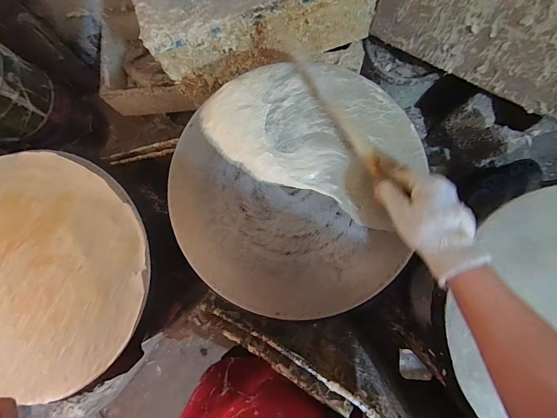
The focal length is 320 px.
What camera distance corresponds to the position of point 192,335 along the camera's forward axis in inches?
51.91

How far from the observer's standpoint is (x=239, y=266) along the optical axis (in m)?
0.465

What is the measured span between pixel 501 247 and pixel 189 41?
23.23 inches

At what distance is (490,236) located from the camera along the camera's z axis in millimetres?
440

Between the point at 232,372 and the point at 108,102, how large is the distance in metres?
1.063

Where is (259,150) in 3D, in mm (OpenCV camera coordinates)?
(-28, -85, 466)

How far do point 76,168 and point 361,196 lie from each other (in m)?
0.438

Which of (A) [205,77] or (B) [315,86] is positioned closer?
(B) [315,86]

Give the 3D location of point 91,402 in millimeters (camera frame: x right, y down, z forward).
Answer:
(-501, 519, 850)

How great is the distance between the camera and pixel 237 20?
0.540m

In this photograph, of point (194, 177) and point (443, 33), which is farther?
point (443, 33)

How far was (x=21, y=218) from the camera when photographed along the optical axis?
49.7 cm

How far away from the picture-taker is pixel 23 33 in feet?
3.791

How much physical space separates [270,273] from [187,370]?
1093 millimetres

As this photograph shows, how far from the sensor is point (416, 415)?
1.341m

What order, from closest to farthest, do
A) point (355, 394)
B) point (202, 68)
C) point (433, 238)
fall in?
point (433, 238) < point (355, 394) < point (202, 68)

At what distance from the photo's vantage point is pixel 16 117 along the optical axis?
104.0 cm

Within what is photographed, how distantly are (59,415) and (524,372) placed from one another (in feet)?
3.009

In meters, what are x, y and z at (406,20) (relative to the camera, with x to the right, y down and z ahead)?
(0.348, -0.513, 0.865)

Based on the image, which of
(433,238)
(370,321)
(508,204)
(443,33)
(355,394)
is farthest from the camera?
(370,321)

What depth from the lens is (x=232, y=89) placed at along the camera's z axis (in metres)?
0.481

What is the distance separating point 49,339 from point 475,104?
1.157 metres

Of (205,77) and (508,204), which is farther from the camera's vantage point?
(205,77)
